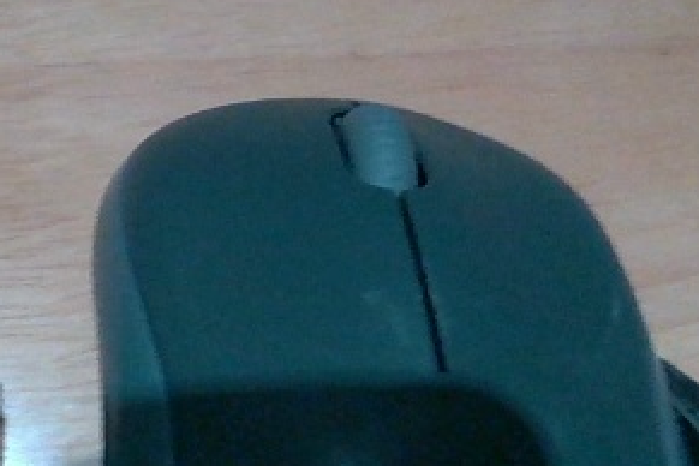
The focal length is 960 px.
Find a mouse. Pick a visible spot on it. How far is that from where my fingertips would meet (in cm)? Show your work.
Where the fingertips would meet: pixel (301, 397), depth ≈ 10.0 cm
Mouse: pixel (368, 291), depth ≈ 8.6 cm
Ahead = object depth − fingertip depth = 8.6 − 10.0 = -1.4 cm
Right of the fingertips ≈ 0.5 cm
Down from the fingertips ≈ -1.3 cm
Total distance = √(ahead² + right² + down²) = √((-1.4)² + 0.5² + (-1.3)²) = 2.0 cm
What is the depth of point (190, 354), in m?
0.08
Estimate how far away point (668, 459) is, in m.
0.08
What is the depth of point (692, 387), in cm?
9.3
